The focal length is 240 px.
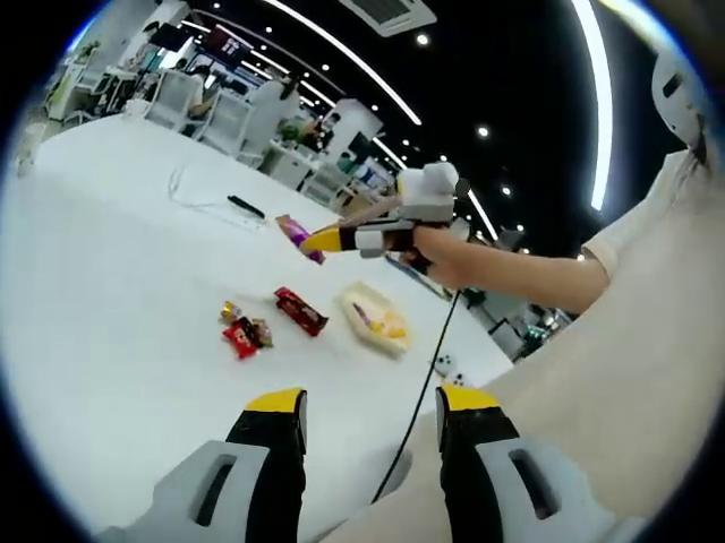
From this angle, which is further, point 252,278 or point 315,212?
point 315,212

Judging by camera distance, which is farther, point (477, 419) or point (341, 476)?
point (341, 476)

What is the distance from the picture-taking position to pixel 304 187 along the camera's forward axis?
2803 mm

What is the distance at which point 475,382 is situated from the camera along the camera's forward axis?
26.19 inches

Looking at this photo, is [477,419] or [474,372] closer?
[477,419]

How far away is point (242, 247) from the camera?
428 mm

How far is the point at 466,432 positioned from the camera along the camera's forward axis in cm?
6.5

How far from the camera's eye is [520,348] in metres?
4.17

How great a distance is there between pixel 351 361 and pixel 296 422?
32.6cm

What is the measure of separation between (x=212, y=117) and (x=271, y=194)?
1297mm

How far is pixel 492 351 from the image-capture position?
122.8 centimetres

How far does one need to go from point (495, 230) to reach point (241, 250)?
5918 mm

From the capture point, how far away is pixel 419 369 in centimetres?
52.1

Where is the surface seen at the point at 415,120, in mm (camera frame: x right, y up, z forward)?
(871, 2836, 3639)

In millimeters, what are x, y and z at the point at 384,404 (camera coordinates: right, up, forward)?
(28, -207, 350)

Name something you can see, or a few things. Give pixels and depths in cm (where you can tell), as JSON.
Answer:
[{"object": "white desk", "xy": [125, 294]}, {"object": "pale container", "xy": [375, 320], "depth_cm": 52.8}]

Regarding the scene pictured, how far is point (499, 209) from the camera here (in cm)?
480.6

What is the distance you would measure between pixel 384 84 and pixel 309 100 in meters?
2.85
